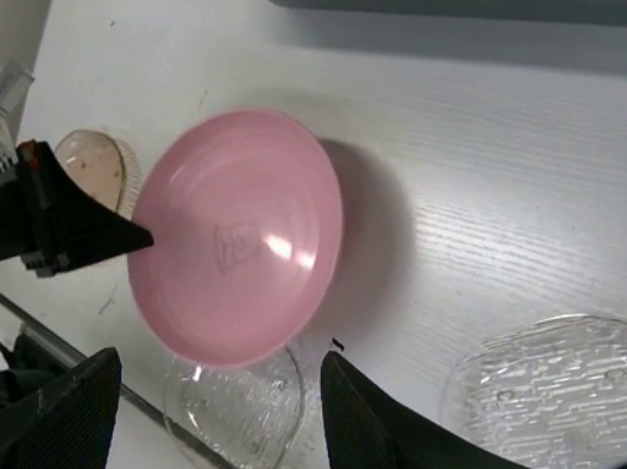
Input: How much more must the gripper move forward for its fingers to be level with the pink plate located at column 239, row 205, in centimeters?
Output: approx. 25.3 cm
